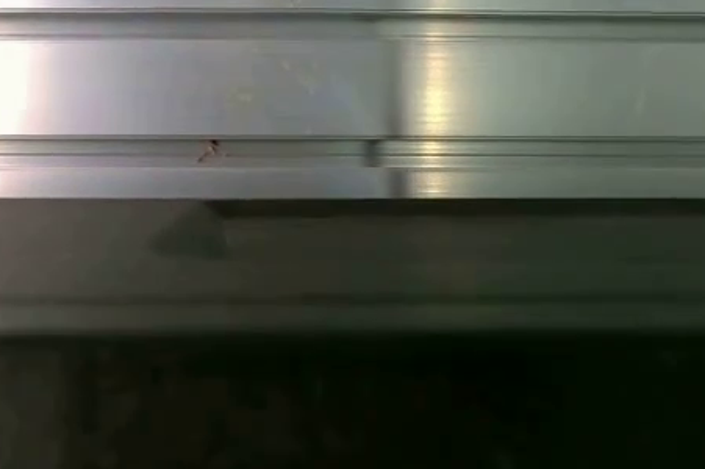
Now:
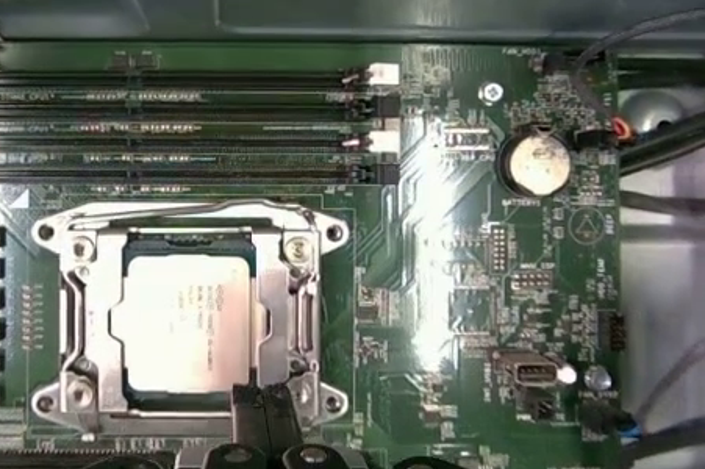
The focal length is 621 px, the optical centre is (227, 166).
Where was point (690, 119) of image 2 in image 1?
out of view
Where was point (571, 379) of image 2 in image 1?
out of view
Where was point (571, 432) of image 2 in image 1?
out of view
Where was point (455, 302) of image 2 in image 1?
out of view
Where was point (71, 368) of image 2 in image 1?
out of view
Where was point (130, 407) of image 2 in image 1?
out of view
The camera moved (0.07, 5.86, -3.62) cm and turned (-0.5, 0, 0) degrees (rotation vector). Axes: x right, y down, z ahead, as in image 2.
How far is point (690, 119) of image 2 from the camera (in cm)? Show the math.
In image 1: out of view, so can't triangulate
Depth by eye ≈ 21.5 cm
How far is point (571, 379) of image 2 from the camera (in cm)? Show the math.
In image 1: out of view, so can't triangulate
Depth by eye ≈ 19.1 cm
